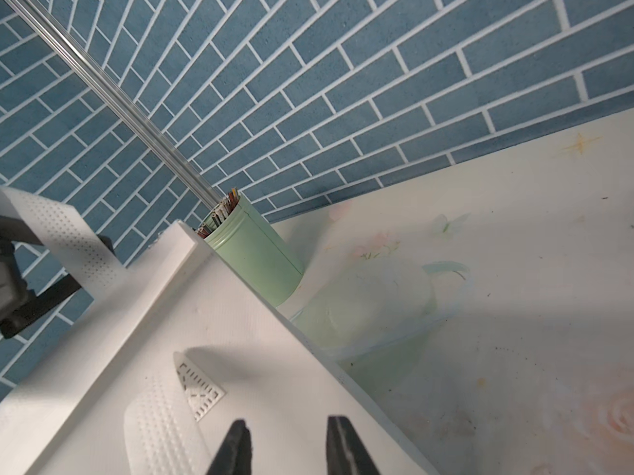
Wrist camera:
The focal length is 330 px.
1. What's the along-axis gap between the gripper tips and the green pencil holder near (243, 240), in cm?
37.8cm
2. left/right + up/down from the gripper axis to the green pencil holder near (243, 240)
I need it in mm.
61mm to the left; 127mm down
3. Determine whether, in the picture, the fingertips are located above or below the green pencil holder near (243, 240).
below
